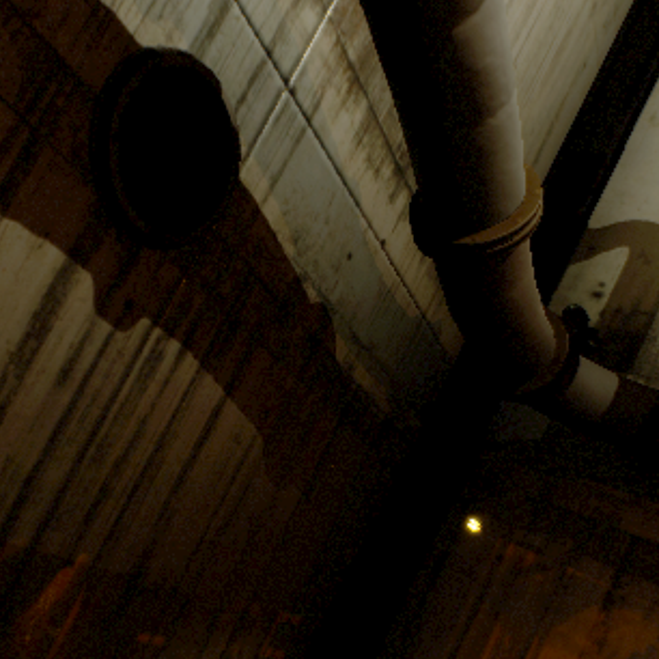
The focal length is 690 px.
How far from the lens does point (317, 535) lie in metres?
5.26

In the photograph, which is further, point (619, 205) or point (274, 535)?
point (619, 205)

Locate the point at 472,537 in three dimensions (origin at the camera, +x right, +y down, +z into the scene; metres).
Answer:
(1.24, 1.83, 5.84)

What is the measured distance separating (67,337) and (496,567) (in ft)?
13.7

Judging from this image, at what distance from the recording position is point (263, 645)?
5008 millimetres

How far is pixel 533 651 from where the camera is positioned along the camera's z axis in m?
5.21

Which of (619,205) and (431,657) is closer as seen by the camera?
(431,657)

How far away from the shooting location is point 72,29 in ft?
9.13

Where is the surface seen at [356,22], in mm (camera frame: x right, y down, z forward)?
(131, -1637, 4174)

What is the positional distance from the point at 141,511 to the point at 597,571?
3708 millimetres

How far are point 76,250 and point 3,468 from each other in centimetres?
99

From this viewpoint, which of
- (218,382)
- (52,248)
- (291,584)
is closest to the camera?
(52,248)

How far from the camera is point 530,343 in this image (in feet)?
14.1

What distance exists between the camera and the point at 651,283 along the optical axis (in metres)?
6.35

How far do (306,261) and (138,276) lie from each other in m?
1.29

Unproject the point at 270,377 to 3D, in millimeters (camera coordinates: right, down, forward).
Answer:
(-375, 327, 4283)

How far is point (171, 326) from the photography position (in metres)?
3.51

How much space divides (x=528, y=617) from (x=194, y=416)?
3.37m

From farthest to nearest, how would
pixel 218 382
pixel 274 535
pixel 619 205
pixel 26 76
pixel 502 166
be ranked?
pixel 619 205
pixel 274 535
pixel 218 382
pixel 502 166
pixel 26 76

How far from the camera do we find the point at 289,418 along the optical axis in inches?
180

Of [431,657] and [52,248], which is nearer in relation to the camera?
[52,248]

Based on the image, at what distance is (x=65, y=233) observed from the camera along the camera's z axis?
292 centimetres

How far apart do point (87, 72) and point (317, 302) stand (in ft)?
6.69
